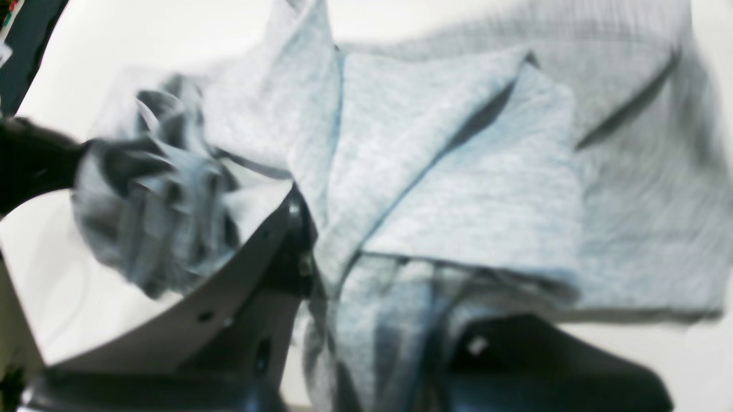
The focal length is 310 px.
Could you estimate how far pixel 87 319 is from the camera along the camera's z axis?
0.305 meters

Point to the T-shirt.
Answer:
(446,189)

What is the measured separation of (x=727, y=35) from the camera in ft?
0.509

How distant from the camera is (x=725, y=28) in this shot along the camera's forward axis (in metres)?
0.156

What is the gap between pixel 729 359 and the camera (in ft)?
0.412
